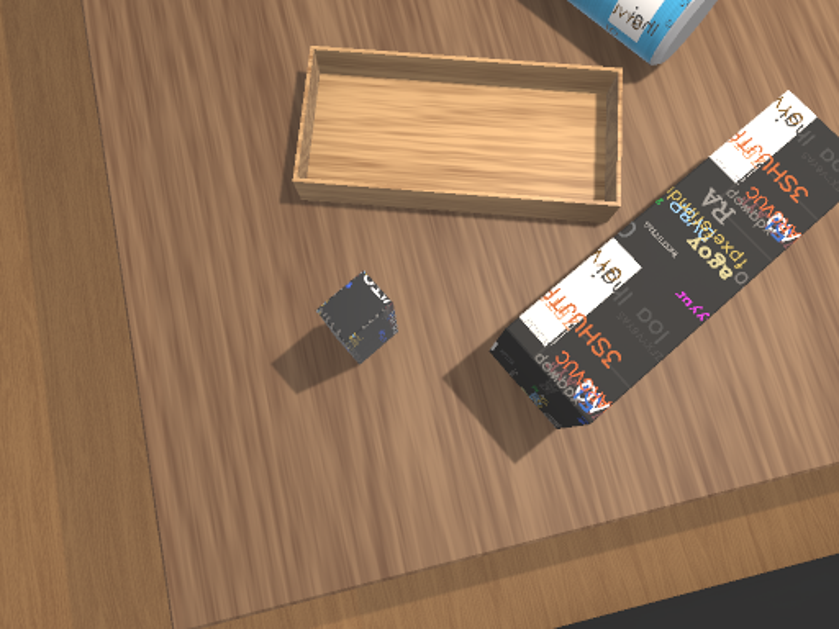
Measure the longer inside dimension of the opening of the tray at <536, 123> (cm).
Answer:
18
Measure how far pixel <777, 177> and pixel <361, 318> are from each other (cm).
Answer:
22
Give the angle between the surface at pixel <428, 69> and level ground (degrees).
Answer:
90
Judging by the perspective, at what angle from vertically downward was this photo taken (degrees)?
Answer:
12
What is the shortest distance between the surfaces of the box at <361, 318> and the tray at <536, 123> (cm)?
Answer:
6
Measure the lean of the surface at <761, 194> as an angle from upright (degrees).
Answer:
90
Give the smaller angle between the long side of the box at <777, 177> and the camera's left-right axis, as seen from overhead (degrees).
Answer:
40
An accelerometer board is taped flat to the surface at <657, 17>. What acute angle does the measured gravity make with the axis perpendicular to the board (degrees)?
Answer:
59
